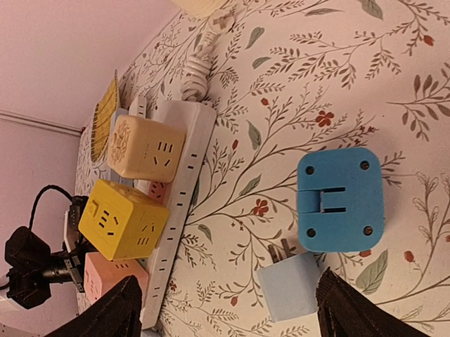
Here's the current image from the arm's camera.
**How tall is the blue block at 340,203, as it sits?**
Roughly 26 mm

